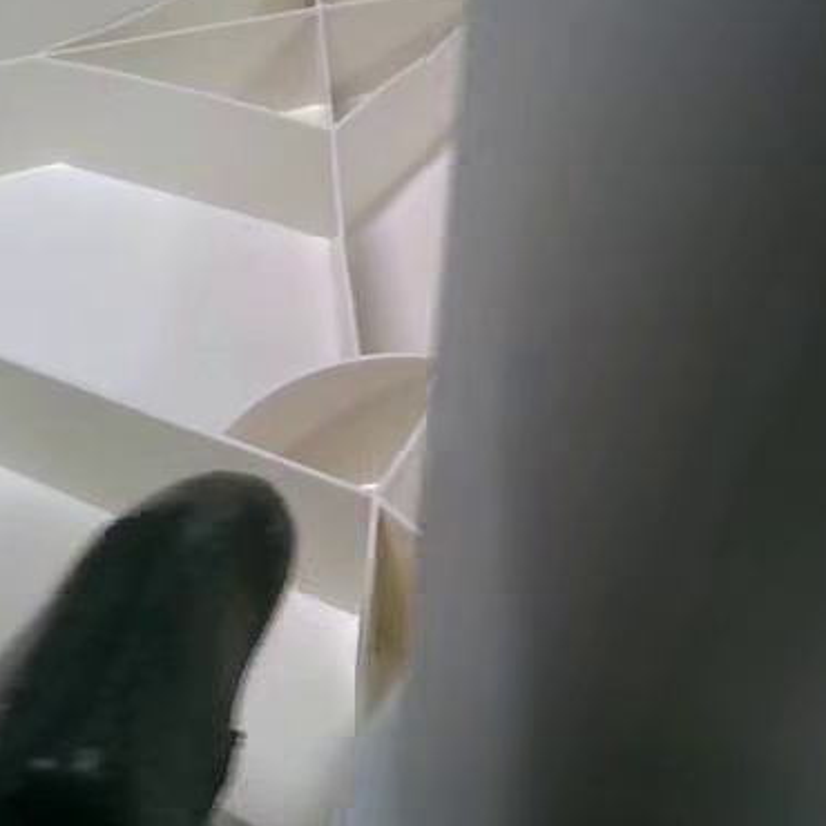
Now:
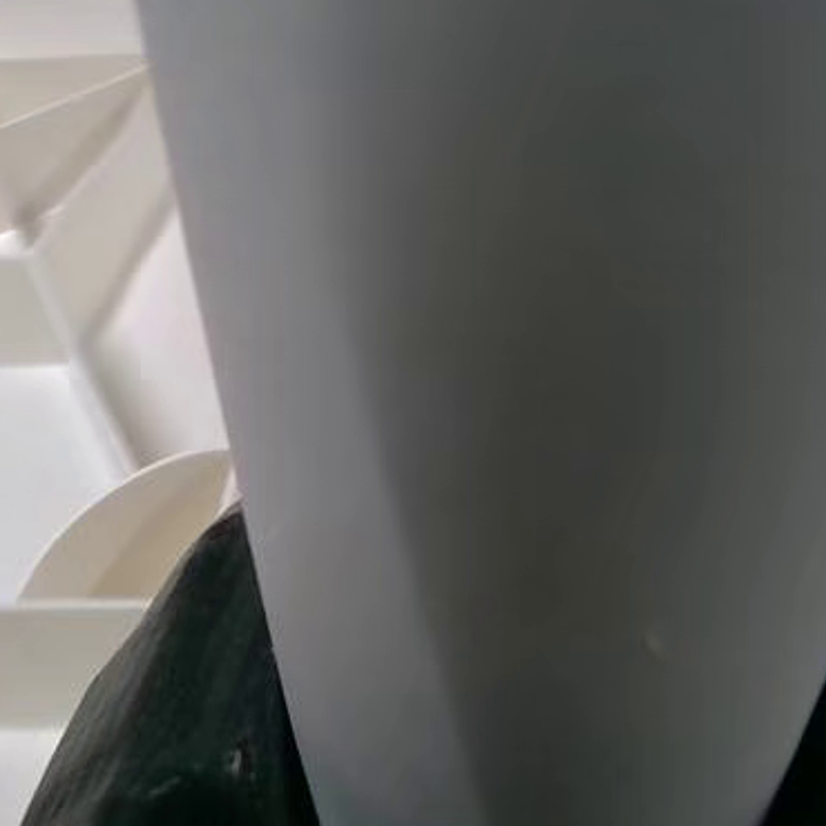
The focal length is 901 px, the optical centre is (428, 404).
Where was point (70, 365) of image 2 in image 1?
[336, 241]
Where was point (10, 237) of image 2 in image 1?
[321, 110]
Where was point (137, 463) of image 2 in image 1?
[362, 349]
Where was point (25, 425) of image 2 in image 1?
[279, 283]
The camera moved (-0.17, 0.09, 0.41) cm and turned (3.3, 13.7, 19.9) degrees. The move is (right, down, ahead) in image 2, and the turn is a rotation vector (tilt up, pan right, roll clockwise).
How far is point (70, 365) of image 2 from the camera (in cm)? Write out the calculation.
Same point in image 1: (336, 241)
Lens distortion: small
Corrected for the turn = (336, 241) rotated by (-3.3, -13.7, -19.9) degrees = (69, 367)
Parallax in y = 367 − 365 = 2 px, too small to triangulate
Depth by eye ≈ 21.8 cm
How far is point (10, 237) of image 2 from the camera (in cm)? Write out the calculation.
Same point in image 1: (321, 110)
Lens distortion: small
Corrected for the turn = (321, 110) rotated by (-3.3, -13.7, -19.9) degrees = (7, 242)
Parallax in y = 242 − 237 = 5 px, too small to triangulate
Depth by eye ≈ 27.6 cm
